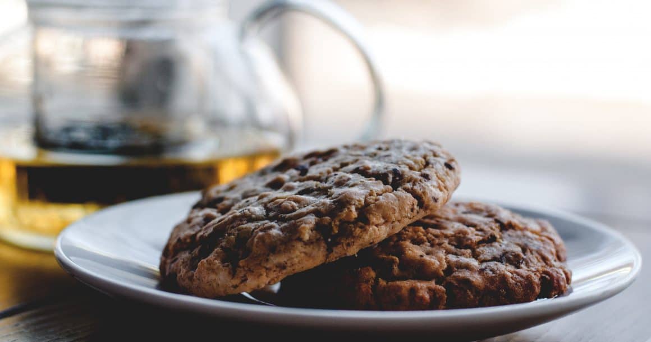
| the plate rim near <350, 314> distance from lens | 29.1 centimetres. |
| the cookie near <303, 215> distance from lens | 32.4 centimetres. |
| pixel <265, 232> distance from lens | 32.2 centimetres. |
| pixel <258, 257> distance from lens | 31.7 centimetres. |
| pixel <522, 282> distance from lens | 33.2 centimetres. |
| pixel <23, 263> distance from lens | 43.5 centimetres. |
